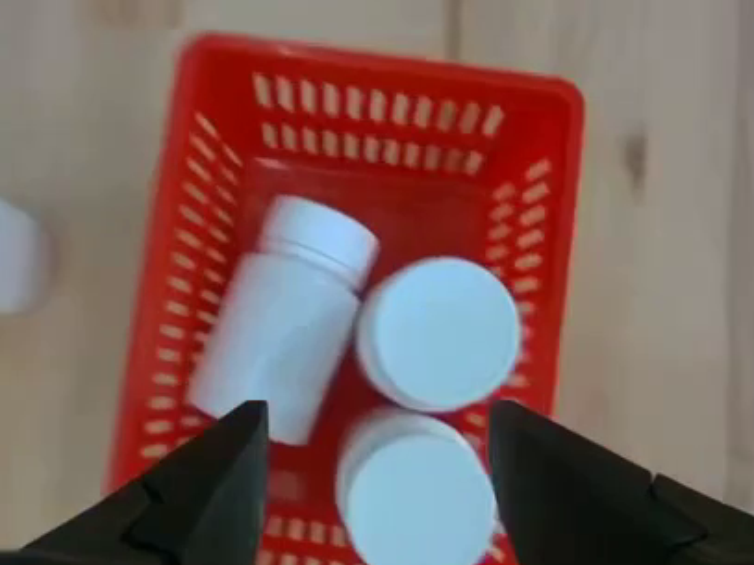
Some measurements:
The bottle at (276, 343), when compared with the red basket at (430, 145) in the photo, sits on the left.
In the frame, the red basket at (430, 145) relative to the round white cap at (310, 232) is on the right.
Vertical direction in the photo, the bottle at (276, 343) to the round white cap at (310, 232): up.
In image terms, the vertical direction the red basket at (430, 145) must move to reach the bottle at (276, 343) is down.
